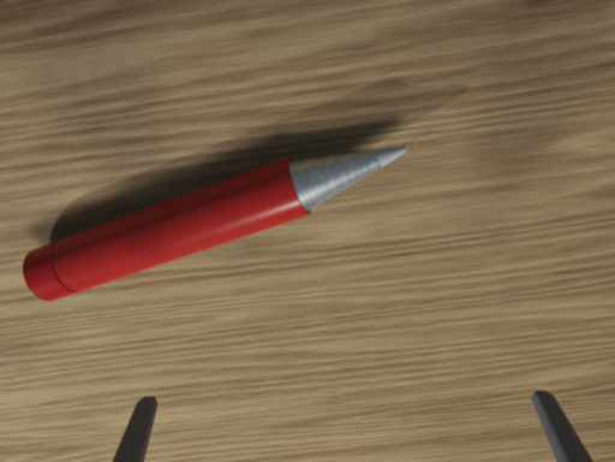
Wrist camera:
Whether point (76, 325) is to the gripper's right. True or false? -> False
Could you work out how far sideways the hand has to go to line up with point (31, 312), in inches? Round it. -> Left by 4 inches
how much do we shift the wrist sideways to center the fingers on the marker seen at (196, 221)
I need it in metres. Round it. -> Left by 0.04 metres
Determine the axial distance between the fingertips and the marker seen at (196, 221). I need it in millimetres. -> 39 millimetres
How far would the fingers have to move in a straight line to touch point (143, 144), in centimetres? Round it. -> 9 centimetres
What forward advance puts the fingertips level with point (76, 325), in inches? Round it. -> 2 inches
